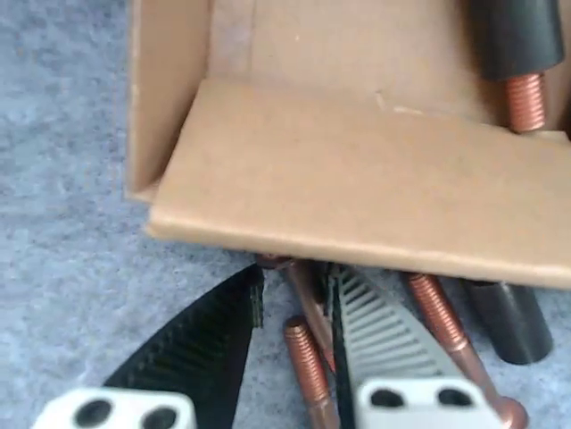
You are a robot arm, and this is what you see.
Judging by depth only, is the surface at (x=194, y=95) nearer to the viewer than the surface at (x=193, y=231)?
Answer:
No
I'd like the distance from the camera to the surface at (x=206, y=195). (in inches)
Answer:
2.7
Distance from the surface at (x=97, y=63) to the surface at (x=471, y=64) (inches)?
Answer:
3.9
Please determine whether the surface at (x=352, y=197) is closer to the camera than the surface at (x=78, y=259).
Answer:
Yes
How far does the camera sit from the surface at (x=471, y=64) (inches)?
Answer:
4.2
